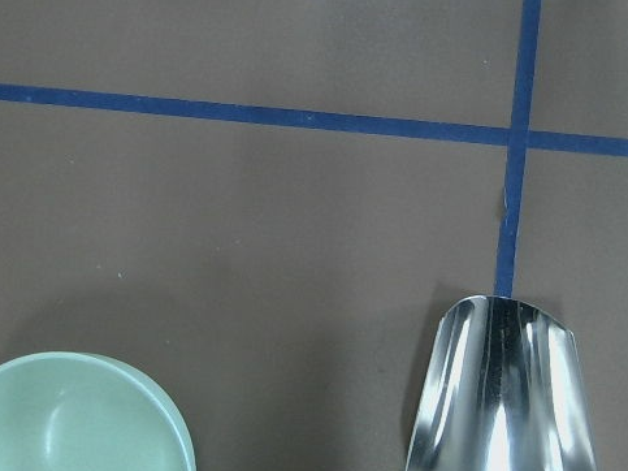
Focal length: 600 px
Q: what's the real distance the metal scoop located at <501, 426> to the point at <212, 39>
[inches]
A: 10.6in
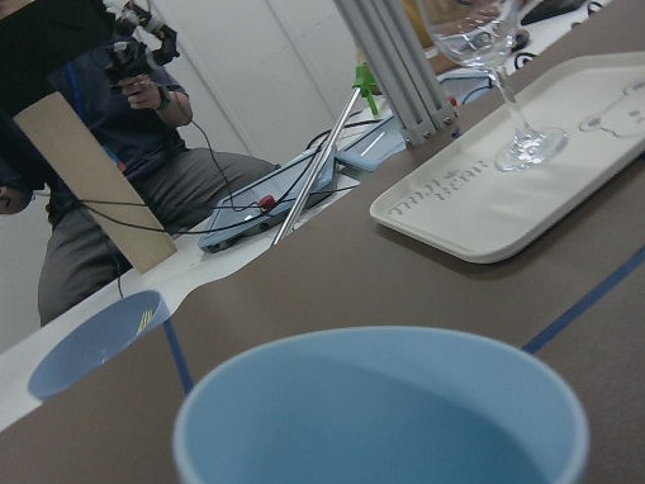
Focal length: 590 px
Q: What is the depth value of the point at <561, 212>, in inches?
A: 17.0in
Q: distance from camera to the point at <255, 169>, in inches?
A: 56.8in
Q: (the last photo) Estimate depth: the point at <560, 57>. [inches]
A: 28.8in
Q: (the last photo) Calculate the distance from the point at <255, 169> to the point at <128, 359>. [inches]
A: 33.9in
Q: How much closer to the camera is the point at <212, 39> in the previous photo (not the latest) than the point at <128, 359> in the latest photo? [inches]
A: 11.4in
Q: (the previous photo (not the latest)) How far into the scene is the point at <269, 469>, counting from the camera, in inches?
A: 13.8in
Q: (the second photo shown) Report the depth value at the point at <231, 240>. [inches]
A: 42.8in
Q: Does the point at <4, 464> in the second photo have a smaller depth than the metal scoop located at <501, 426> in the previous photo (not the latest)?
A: No
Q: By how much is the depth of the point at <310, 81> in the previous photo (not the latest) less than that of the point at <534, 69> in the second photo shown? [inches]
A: 15.8in
